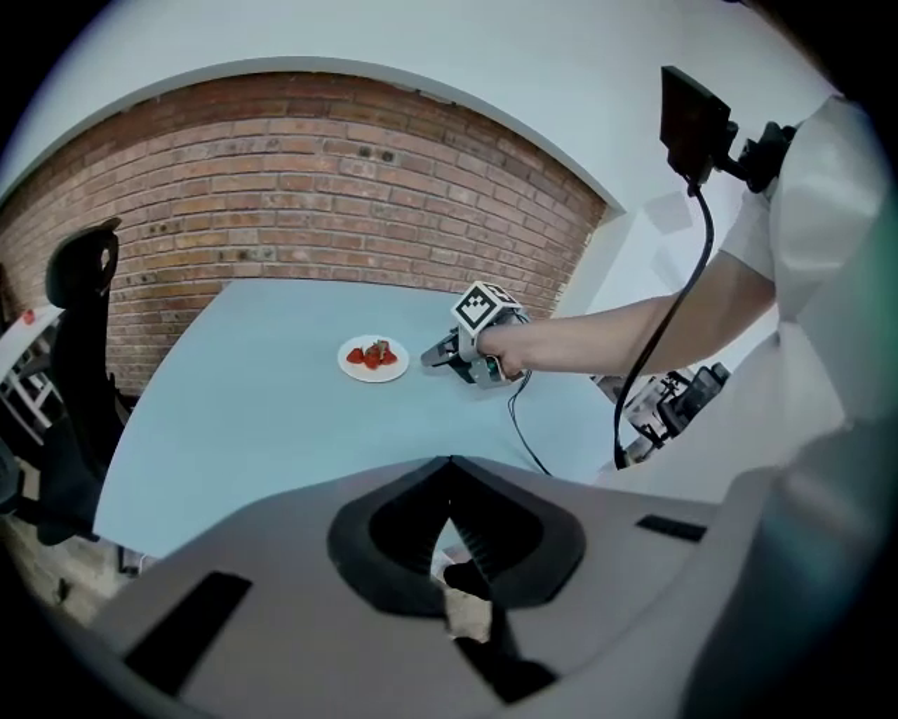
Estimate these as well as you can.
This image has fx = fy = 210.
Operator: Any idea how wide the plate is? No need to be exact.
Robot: About 15 centimetres
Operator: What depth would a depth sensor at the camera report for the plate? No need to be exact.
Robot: About 43 centimetres
